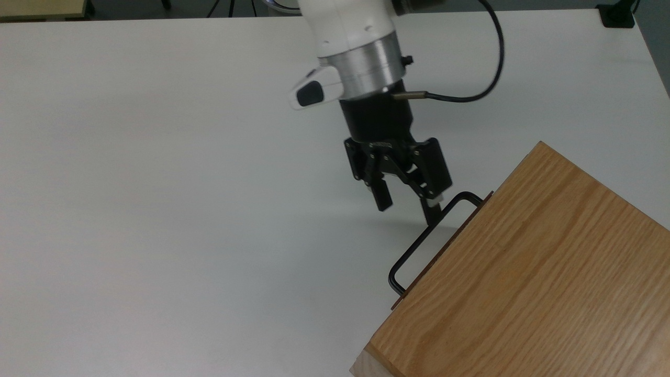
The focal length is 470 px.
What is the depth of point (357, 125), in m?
0.510
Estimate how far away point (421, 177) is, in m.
0.534
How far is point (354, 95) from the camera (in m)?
0.499
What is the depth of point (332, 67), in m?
0.477
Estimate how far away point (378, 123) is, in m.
0.498
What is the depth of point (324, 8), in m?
0.451
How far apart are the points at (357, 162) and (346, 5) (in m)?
0.208
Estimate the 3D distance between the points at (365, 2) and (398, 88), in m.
0.096
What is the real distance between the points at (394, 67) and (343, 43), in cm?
5.9
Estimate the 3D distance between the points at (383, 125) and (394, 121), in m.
0.013
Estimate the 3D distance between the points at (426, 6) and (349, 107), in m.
0.158
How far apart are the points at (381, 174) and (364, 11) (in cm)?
21.5
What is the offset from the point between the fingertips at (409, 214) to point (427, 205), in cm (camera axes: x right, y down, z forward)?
1.2, -1.3, -5.3
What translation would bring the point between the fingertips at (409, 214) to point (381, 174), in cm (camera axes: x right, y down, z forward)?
-3.3, -5.0, 1.9
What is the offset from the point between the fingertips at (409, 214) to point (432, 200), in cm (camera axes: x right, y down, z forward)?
1.7, -1.9, -5.9
